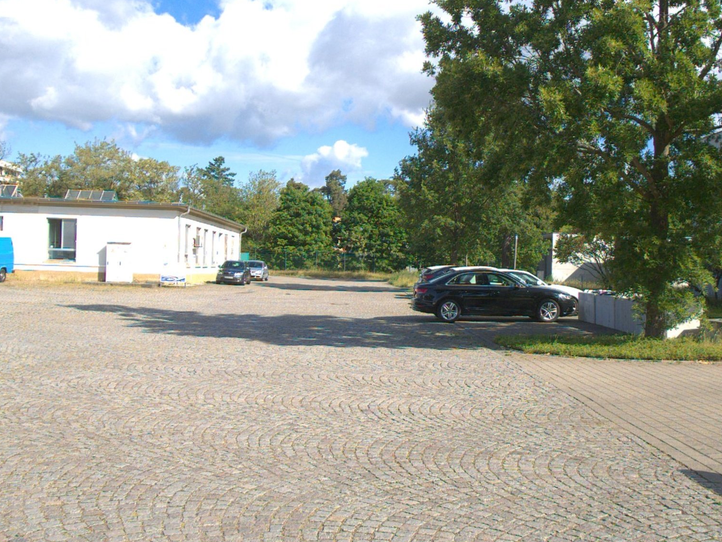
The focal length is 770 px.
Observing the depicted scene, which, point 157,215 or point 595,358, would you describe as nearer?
point 595,358

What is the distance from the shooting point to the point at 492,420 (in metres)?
7.80

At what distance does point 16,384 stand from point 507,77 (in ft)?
28.1

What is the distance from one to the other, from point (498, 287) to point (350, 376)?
39.2ft

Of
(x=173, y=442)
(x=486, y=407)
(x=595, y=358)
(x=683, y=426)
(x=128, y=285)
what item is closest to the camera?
(x=173, y=442)

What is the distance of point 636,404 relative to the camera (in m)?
8.65

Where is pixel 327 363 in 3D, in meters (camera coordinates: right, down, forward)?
(-0.52, 1.36, 12.06)

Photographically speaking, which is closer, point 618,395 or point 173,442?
point 173,442

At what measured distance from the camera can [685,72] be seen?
40.0ft

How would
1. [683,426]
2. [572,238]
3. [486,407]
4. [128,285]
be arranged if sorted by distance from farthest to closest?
[128,285]
[572,238]
[486,407]
[683,426]

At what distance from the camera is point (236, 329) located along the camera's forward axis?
18553mm

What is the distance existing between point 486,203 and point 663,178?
28044 mm

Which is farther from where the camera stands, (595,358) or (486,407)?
(595,358)

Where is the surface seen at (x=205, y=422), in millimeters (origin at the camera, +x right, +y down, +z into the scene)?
(-1474, 1369, 7361)

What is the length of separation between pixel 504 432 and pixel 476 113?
26.9 ft

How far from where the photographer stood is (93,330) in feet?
57.6

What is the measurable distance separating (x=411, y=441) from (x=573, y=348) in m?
7.72

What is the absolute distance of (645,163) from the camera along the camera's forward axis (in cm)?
1499

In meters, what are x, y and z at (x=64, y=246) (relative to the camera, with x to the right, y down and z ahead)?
(-15.96, -1.29, 41.95)

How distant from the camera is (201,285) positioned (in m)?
42.7

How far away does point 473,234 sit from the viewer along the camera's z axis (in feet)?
148

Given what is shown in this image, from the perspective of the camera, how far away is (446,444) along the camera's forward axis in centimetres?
670

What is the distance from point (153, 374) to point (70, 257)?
3818 cm
